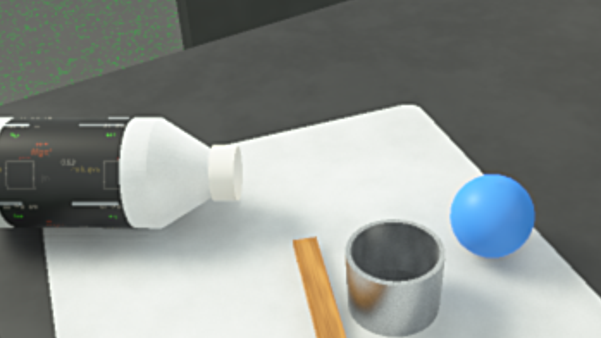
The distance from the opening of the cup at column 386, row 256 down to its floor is 3.1 centimetres.
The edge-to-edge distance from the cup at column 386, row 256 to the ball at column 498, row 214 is 2.1 centimetres.
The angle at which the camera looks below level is 35°.
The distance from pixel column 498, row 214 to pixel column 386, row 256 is 5.9 centimetres.
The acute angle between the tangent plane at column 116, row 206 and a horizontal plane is 90°.
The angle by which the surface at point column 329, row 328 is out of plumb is 90°.
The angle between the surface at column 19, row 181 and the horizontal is 63°.
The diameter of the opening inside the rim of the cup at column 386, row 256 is 4.1 centimetres.
